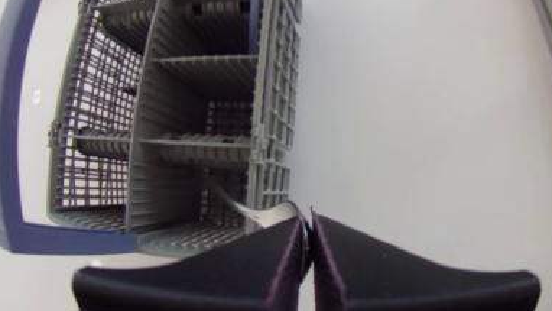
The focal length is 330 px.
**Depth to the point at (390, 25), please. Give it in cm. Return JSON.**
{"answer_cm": 27.5}

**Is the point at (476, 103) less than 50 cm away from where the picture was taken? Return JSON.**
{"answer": true}

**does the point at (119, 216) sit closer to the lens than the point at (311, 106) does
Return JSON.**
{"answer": true}

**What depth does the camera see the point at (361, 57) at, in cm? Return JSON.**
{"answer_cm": 27.7}

